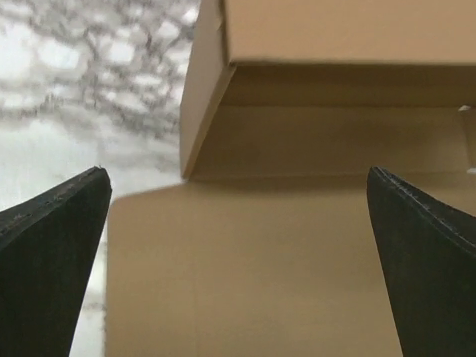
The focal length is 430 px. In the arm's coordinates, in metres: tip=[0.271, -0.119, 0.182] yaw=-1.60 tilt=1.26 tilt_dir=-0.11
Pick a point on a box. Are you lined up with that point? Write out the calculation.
Box: pixel (364, 51)
Going straight down, the gripper lands at: (183, 238)
Gap right in the image ≈ 0.049 m
Gap up in the image ≈ 0.052 m
Image right, in the arm's axes = (cos(yaw), sin(yaw)) = (cos(-1.60), sin(-1.60)) = (-0.029, -1.000)
Image up, in the arm's axes = (-sin(yaw), cos(yaw)) = (1.000, -0.029)
Move = gap right × image right + gap up × image up = 0.049 × (-0.029, -1.000) + 0.052 × (1.000, -0.029) = (0.051, -0.051) m
New position = tip + move = (0.271, -0.119) + (0.051, -0.051) = (0.322, -0.170) m
Distance to move = √(0.051² + (-0.051)²) = 0.072 m
Lined up (within 0.02 m)? 0.072 ≥ 0.02, so no
